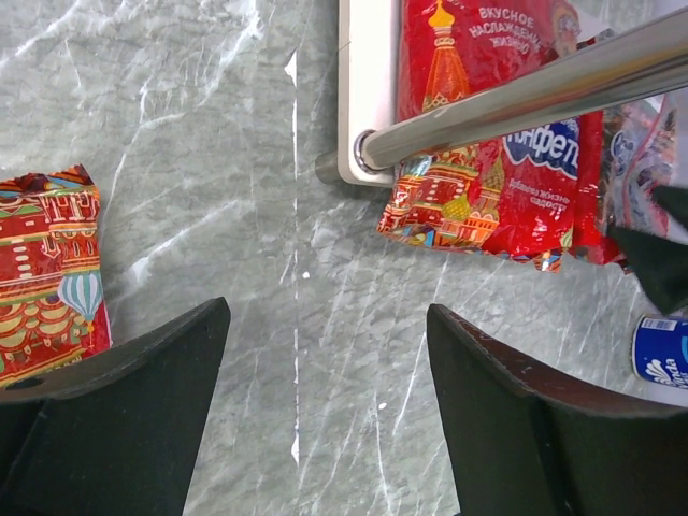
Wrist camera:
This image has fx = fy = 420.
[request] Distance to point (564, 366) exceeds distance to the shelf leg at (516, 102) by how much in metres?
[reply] 0.357 m.
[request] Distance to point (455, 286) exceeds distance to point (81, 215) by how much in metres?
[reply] 0.211 m.
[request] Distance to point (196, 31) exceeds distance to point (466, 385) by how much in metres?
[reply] 0.185 m.
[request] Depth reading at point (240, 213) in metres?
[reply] 0.308 m.
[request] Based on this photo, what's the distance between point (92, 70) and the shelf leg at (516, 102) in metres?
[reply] 0.247 m.
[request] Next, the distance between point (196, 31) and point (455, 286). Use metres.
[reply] 0.314 m.
